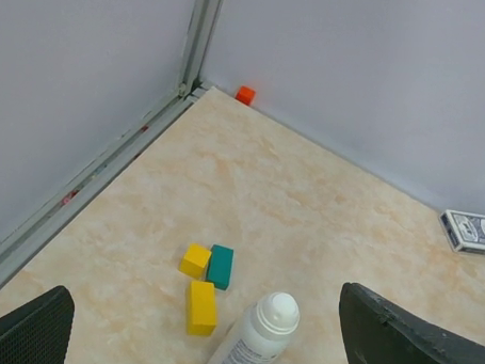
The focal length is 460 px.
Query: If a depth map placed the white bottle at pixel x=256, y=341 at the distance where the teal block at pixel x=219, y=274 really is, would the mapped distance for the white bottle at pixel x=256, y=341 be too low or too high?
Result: too high
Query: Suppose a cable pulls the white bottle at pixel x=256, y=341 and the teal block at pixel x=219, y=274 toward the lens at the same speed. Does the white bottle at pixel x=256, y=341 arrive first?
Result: yes
